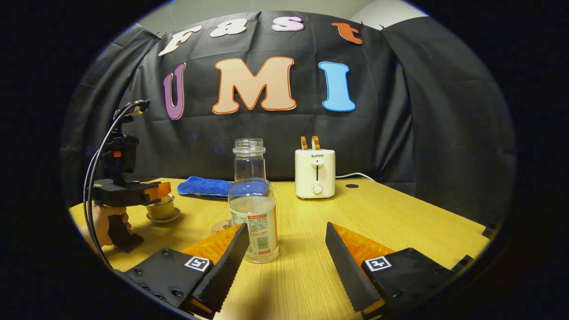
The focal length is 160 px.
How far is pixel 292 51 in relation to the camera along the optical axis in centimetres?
60.6

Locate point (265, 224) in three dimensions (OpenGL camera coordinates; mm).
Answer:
(-26, -96, -183)

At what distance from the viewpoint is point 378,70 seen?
621 millimetres

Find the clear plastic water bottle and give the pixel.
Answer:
(252,204)

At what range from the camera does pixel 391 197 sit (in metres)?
0.433

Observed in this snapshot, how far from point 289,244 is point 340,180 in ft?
1.820

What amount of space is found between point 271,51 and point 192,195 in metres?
0.842

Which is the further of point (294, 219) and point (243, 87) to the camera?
point (243, 87)

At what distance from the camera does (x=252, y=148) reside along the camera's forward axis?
186 mm

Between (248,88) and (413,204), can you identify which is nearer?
(413,204)

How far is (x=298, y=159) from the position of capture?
495mm

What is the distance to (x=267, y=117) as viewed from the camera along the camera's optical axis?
66.6 centimetres

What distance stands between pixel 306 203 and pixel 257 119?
1.518 feet

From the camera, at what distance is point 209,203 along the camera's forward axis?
1.443ft

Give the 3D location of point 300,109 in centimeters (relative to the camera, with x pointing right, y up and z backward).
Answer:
(7.0, 26.3, -66.2)

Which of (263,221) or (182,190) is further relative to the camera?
(182,190)

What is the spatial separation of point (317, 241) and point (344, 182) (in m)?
0.499

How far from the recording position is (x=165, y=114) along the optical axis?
0.619 m
